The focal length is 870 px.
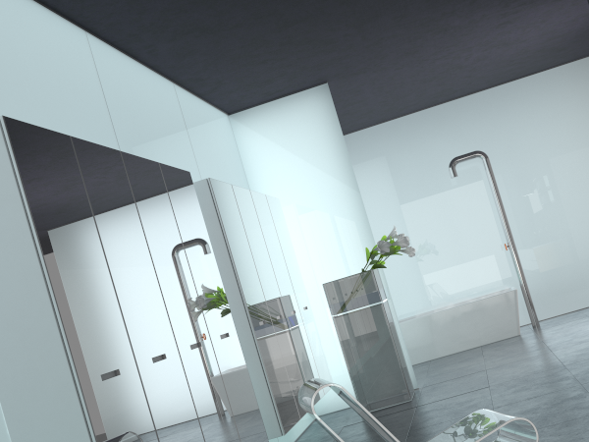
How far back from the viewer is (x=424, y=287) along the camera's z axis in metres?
13.9

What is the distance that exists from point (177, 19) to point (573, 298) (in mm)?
8768

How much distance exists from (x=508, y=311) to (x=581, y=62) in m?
4.19

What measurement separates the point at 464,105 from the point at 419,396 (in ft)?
19.5

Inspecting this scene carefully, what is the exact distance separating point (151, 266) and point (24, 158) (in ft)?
4.45

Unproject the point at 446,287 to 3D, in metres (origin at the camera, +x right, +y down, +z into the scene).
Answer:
(2.43, 1.06, 13.81)

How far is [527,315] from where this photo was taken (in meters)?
13.6

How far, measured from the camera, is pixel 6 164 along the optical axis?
13.4 ft

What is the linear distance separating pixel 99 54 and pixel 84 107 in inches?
31.7

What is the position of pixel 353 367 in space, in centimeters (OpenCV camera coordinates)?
(65, 160, 942)

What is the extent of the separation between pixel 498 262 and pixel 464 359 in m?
2.57

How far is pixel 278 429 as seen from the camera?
7.10 meters

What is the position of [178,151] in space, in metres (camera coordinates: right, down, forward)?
(-1.06, -0.63, 8.10)

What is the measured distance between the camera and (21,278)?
4.05 m

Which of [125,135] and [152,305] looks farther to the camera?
[125,135]

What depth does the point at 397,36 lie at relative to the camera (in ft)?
30.7

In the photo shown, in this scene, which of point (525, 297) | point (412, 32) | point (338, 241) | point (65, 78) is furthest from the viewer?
point (525, 297)

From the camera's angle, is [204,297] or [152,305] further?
[204,297]

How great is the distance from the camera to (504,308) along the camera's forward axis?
12.5 m

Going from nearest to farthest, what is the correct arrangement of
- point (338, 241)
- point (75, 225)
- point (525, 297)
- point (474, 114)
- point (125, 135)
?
point (75, 225) → point (125, 135) → point (338, 241) → point (525, 297) → point (474, 114)

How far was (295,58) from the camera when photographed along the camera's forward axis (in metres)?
9.07

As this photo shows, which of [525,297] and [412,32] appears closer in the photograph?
[412,32]

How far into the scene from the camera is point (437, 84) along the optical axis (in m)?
12.4
